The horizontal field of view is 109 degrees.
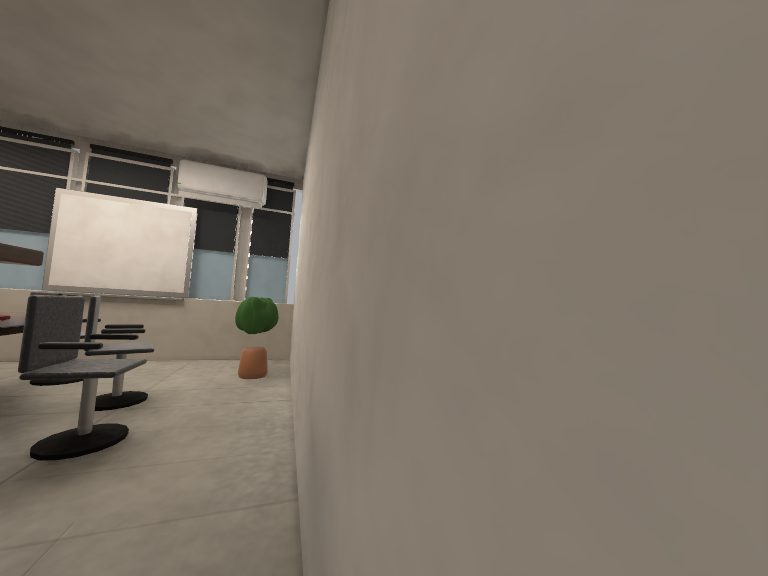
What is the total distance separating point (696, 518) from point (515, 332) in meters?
0.097

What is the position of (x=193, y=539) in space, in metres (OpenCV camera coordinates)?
(-0.785, 1.036, 1.142)

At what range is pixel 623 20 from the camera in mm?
128

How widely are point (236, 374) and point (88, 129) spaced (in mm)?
4075

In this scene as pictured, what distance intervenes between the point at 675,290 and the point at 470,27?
276 mm

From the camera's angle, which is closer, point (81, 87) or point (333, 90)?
point (333, 90)

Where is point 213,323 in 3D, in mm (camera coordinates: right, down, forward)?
(-2711, 564, 4406)

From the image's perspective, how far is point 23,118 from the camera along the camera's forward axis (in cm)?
375.8

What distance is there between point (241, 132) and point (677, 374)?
474.5 centimetres

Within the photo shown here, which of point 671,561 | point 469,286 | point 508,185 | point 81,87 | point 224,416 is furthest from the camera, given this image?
point 81,87

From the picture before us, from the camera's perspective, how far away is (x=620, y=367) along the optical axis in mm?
118

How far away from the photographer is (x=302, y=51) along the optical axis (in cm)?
251.1

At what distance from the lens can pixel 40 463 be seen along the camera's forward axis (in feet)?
5.171

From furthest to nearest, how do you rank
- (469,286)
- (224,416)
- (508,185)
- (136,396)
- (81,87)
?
(81,87)
(136,396)
(224,416)
(469,286)
(508,185)

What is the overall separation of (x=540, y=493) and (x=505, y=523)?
0.040 meters

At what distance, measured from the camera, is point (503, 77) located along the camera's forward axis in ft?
0.661

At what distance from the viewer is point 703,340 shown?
96 mm

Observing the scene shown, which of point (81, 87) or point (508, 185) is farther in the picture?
point (81, 87)

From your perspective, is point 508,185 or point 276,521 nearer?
point 508,185

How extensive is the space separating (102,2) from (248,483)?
12.110 ft

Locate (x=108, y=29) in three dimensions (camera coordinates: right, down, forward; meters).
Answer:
(-2.392, -2.245, 2.407)

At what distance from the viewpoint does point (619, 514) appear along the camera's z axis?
0.376 feet

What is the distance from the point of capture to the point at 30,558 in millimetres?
1023
